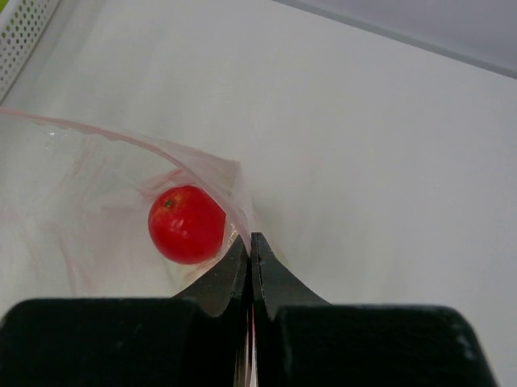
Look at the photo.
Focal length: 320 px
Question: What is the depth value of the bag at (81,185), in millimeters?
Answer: 428 millimeters

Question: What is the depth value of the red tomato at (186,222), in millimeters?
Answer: 301 millimeters

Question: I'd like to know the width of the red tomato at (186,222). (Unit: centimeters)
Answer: 7.9 centimeters

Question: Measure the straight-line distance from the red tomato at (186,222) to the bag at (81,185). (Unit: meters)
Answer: 0.217 meters

